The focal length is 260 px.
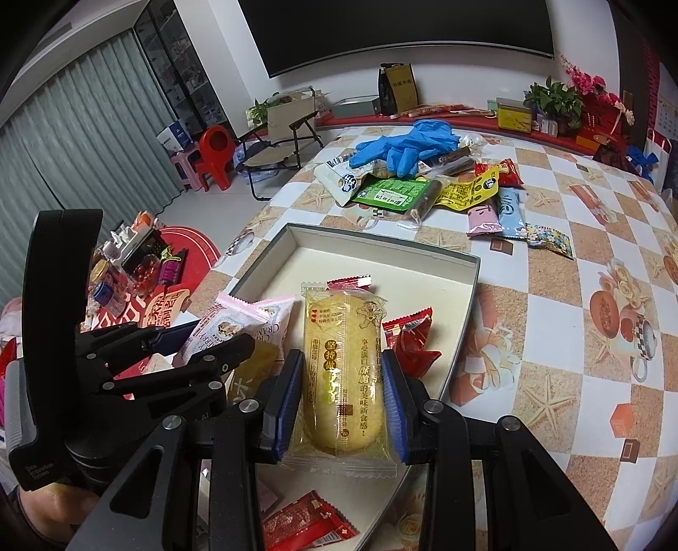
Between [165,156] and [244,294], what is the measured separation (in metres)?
2.90

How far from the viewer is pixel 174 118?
6.359 feet

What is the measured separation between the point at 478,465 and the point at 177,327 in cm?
23.1

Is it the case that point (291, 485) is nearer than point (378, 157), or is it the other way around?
point (291, 485)

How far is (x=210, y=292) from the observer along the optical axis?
291mm

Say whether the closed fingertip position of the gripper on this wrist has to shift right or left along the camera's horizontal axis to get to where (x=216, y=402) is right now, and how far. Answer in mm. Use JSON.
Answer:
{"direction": "left", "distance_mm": 58}

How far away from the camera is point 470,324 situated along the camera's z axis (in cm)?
19.3

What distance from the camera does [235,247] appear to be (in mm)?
331

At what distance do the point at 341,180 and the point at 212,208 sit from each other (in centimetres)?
181.2

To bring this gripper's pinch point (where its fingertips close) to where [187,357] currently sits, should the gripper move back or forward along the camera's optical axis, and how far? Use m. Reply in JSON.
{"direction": "forward", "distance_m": 0.026}

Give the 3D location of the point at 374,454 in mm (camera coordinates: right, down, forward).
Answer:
(14, 70, 95)

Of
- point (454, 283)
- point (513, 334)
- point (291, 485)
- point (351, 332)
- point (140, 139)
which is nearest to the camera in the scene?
point (351, 332)

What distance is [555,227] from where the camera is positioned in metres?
0.22

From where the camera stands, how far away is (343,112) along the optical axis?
4.343 ft

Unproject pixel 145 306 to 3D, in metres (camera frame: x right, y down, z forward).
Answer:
(-0.503, 0.043, 0.535)

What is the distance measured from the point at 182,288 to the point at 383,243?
0.45m

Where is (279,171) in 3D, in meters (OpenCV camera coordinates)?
(-0.458, -0.871, 1.748)

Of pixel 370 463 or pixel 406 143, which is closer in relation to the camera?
pixel 370 463

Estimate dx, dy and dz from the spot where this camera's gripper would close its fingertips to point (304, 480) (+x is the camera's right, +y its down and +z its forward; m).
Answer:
(-0.028, 0.100, 0.021)

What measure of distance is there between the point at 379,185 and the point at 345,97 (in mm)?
1605

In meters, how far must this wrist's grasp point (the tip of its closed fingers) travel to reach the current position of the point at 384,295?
0.11

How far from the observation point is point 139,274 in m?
0.58

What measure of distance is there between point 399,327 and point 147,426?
0.585 feet

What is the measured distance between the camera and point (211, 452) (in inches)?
2.42

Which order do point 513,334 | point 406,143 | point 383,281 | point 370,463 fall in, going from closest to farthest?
point 370,463
point 513,334
point 383,281
point 406,143

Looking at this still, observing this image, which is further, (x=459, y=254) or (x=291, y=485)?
(x=459, y=254)

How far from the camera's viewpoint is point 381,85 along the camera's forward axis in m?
1.07
